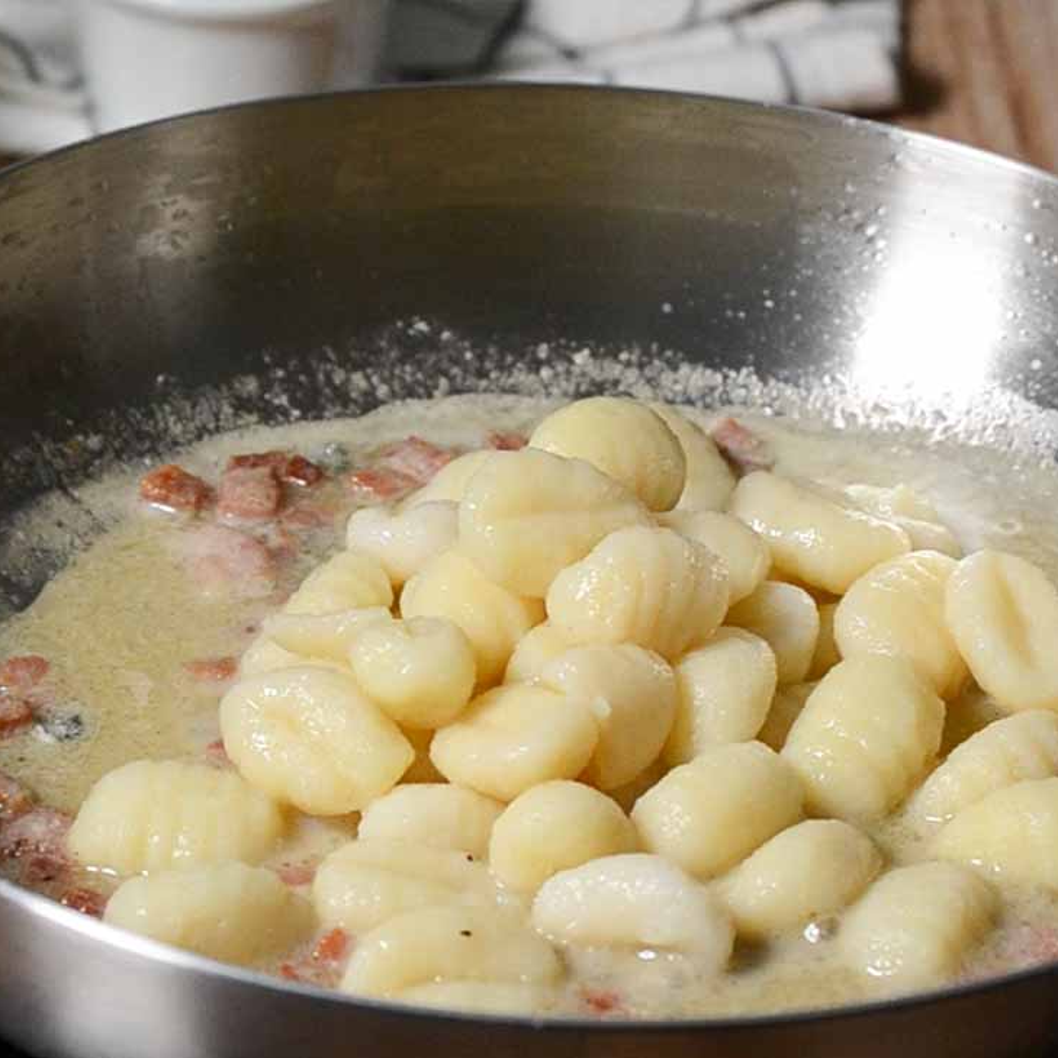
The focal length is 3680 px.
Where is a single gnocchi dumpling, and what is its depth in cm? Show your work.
Pixel: (171, 819)
Edge pixels: (70, 826), (285, 814)
Apparent size = √((285 - 70)² + (826 - 814)²) = 215 px
Real size ≈ 3.1 cm
Depth = focal length · real size / apparent size = 3680 · 3.1 / 215 = 53.1 cm
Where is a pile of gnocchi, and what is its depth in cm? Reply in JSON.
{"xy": [639, 736], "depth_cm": 52.4}
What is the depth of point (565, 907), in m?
0.500
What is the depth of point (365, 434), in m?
0.640
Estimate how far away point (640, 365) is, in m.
0.657
